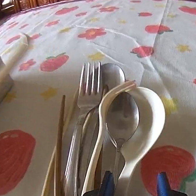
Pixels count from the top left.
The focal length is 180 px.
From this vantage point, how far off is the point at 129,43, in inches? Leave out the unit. 11.5
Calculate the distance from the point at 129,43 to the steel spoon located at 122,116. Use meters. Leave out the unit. 0.175
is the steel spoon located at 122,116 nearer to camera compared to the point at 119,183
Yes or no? no
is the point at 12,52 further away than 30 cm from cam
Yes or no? yes
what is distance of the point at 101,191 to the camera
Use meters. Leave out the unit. 0.088
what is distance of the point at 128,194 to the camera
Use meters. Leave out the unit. 0.124
